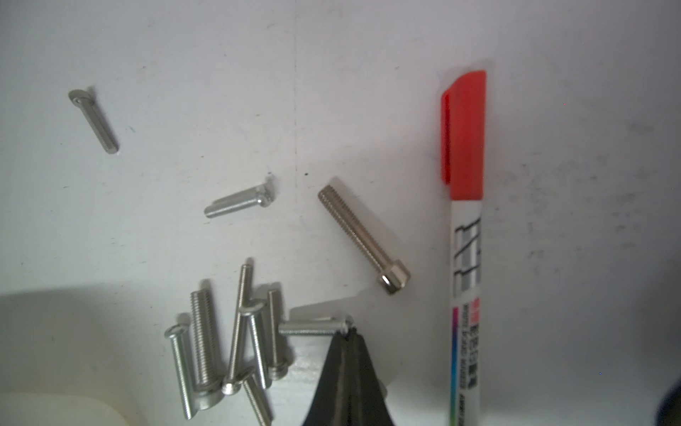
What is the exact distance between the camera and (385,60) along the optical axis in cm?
9.7

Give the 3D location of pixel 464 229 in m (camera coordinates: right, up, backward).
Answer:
(0.044, -0.006, -0.086)

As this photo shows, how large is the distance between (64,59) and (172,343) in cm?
15.9

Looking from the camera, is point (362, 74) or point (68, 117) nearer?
point (362, 74)

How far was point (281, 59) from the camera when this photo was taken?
107mm

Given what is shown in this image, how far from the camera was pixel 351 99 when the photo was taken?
0.101 metres

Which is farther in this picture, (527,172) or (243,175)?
(243,175)

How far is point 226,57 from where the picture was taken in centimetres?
11.3

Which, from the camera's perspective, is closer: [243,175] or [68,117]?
[243,175]

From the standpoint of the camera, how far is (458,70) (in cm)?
9.2

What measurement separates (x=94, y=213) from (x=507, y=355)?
210mm

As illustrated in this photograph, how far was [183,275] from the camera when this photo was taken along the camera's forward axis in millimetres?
120

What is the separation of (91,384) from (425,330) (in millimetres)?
185

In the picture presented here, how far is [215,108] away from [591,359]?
18.0 centimetres

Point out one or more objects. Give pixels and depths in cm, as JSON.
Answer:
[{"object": "marker pen", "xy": [466, 258], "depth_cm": 8.5}]

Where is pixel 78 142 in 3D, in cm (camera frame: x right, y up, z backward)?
(-14.6, 3.7, -13.3)

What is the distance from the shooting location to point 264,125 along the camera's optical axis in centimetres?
10.9

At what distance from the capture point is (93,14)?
129 mm
